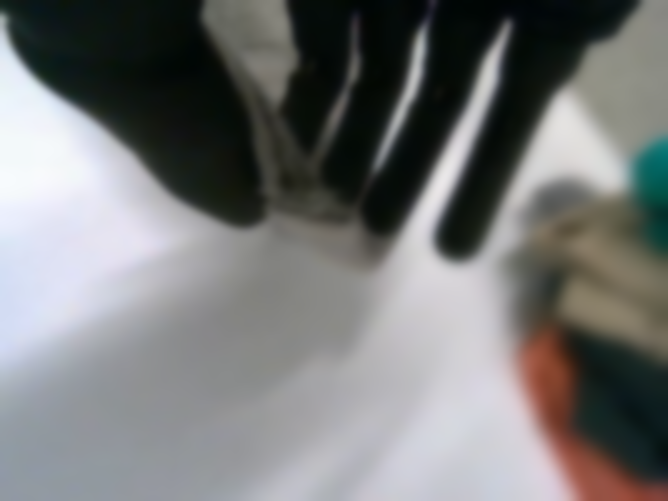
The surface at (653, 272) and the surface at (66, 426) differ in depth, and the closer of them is the surface at (66, 426).
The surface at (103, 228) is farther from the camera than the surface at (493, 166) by 8cm.
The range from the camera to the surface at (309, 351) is 22cm.
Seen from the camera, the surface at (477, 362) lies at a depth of 26cm.
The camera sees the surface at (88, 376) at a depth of 18cm.
